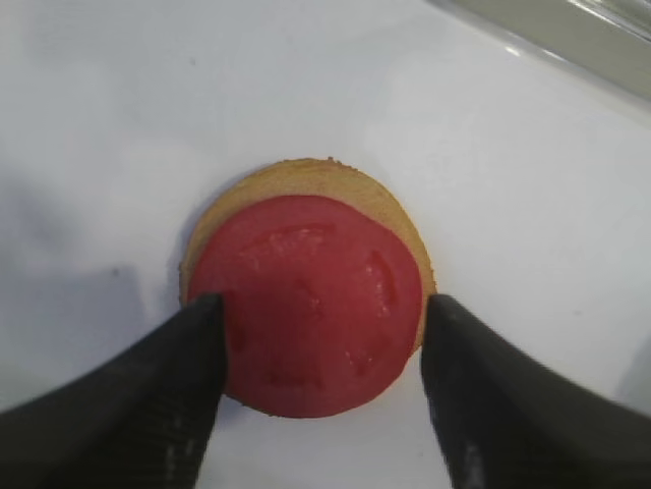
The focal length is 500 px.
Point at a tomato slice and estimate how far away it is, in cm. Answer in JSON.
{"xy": [319, 284], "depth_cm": 17.5}
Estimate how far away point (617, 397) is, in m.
0.219
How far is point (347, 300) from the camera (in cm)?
17.6
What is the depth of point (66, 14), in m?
0.185
